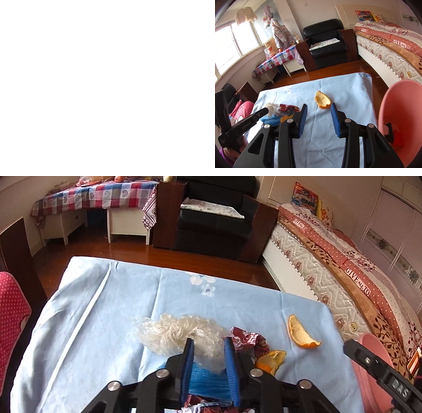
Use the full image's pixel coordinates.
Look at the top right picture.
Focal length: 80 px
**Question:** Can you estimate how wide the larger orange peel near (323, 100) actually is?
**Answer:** 3.6 centimeters

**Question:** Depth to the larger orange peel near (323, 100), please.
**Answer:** 21.2 centimeters

